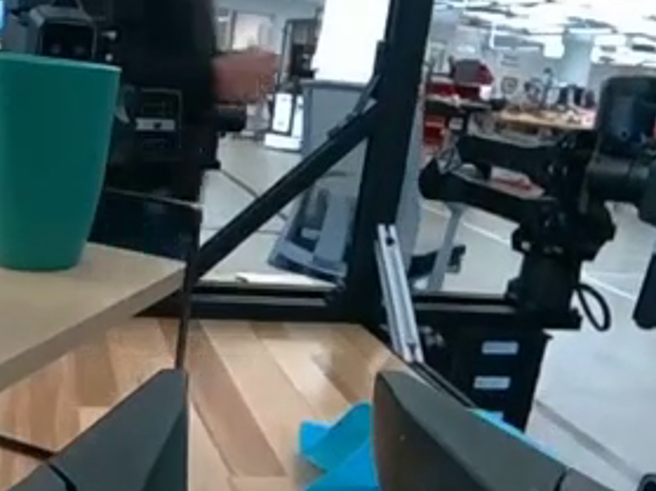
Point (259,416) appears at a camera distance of 22.3 in.
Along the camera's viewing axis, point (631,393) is 120.3 in out.
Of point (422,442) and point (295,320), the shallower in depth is point (422,442).
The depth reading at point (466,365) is 34.3 in.
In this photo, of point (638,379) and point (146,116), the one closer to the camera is point (146,116).
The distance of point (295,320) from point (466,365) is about 8.1 in.
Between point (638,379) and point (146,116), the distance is 122.1 in.
